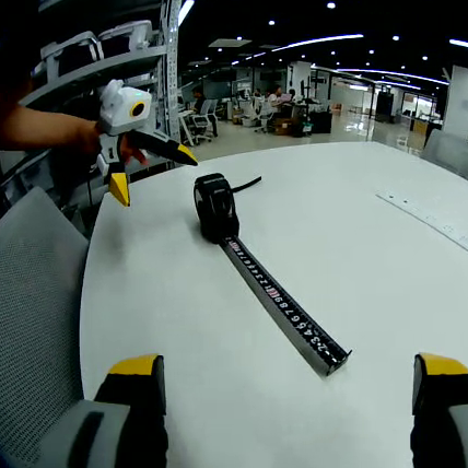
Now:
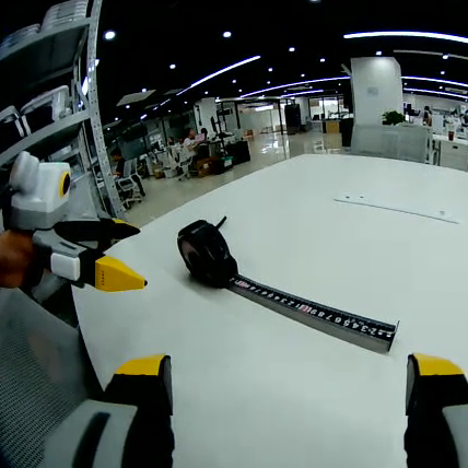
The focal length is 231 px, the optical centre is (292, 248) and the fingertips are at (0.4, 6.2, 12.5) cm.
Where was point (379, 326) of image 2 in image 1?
[330, 344]
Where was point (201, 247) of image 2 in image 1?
[207, 199]
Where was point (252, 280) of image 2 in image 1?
[244, 245]
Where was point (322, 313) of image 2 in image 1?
[285, 304]
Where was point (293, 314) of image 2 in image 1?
[260, 294]
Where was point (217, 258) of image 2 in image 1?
[217, 213]
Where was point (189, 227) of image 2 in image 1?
[204, 178]
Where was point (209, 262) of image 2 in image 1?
[209, 215]
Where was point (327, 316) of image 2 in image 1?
[288, 310]
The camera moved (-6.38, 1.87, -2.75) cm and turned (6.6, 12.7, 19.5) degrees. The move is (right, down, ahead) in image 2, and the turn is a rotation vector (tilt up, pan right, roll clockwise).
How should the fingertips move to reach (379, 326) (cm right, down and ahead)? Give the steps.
Same point in image 1: (330, 344)
Lens distortion: large, but it mostly cancels out here
With the camera's turn undone = (330, 344) rotated by (-6.6, -12.7, -19.5) degrees = (315, 363)
Parallax in x = 315 - 379 = -64 px
Pixels from centre = 315 - 292 = 23 px
Depth = (focal length * move right - pixels from centre * move ahead) / parallax = (231 * (-6.38) - 23 * (-2.75)) / (-64) = (-1473.78 - (-63.25)) / (-64) = -1410.53 / (-64) = 22.0 cm
Right of the camera: about 9.1 cm
Down from the camera: about 8.1 cm
From the fingertips = (right, down, depth) - fingertips = (9.1, 8.1, 22.0) - (0.4, 6.2, 12.5) = (8.7, 1.9, 9.5) cm
Between the fingers? no
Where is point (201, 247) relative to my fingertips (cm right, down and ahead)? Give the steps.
Same point in image 1: (207, 199)
Lens distortion: small
With the camera's turn undone = (207, 199) rotated by (-6.6, -12.7, -19.5) degrees = (136, 265)
Parallax in x = 136 - 201 = -65 px
Pixels from centre = 136 - 292 = -156 px
Depth = (focal length * move right - pixels from centre * move ahead) / parallax = (231 * (-6.38) - (-156) * (-2.75)) / (-65) = (-1473.78 - 429) / (-65) = -1902.78 / (-65) = 29.3 cm
Right of the camera: about -12.0 cm
Down from the camera: about -0.2 cm
From the fingertips = (right, down, depth) - fingertips = (-12.0, -0.2, 29.3) - (0.4, 6.2, 12.5) = (-12.4, -6.4, 16.8) cm
Between the fingers? no
